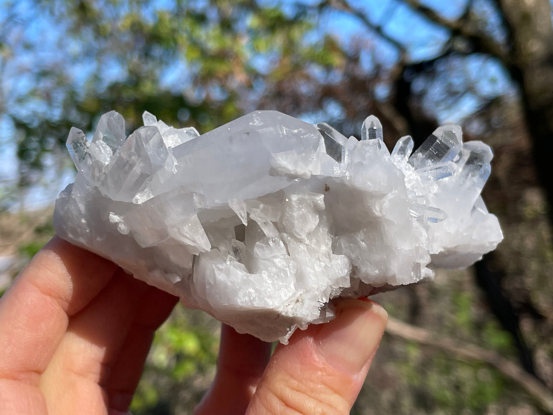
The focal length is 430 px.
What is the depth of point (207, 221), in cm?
8.8
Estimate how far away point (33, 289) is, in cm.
10.0
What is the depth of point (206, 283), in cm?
8.5
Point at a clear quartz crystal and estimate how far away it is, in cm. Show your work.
Pixel: (276, 211)
Edges: (57, 207), (495, 217)
Size in the image = √((495 − 57)² + (217 − 207)²) = 438 px
Actual size ≈ 8.9 cm
Depth = focal length × actual size ÷ size in the image = 430 × 8.9 ÷ 438 = 8.7 cm
